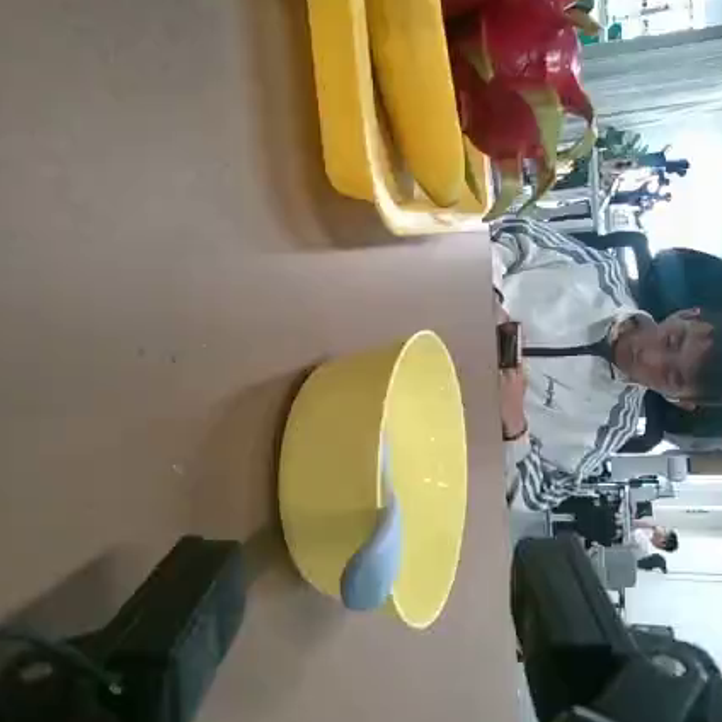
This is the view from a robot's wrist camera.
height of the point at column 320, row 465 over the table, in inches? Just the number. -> 0.9
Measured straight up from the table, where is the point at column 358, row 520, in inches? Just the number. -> 1.5
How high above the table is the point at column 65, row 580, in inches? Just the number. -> 0.0
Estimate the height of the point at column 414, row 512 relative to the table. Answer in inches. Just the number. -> 1.0
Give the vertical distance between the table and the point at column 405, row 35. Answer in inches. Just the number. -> 1.2
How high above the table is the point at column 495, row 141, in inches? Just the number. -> 2.1
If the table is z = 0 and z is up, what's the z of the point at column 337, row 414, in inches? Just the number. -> 1.1
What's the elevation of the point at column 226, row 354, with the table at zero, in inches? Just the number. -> 0.0
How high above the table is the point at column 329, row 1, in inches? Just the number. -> 0.6
